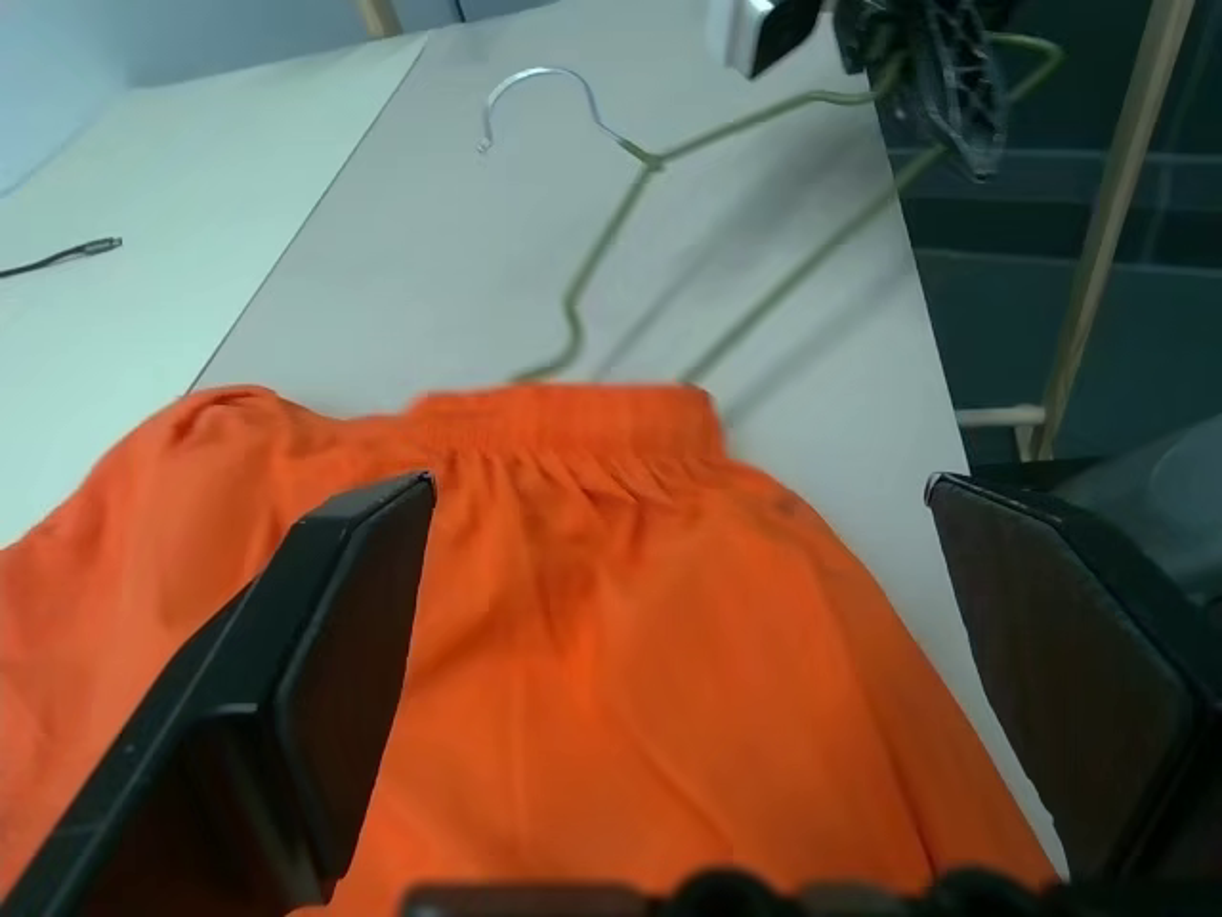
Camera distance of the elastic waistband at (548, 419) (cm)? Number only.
30.3
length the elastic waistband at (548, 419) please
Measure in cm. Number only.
12.3
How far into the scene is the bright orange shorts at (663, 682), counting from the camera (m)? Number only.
0.224
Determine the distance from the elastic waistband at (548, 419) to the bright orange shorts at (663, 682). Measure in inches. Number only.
4.8
